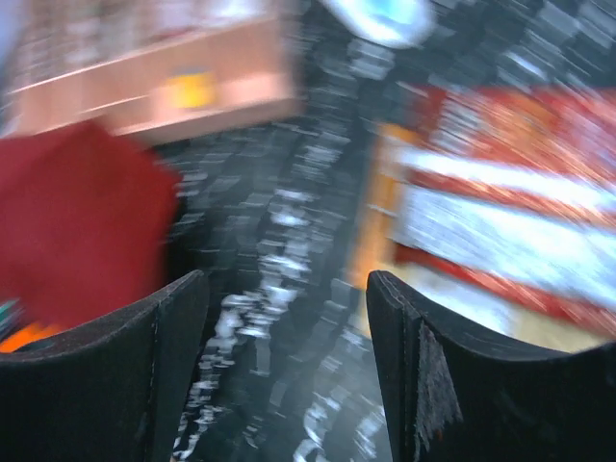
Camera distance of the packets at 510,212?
309 mm
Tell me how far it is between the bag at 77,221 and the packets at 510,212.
349 mm
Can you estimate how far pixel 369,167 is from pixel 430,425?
348 mm
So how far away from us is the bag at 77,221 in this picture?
297 mm
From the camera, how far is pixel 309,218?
418 mm
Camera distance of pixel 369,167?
408 mm
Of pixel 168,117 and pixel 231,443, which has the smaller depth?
pixel 231,443
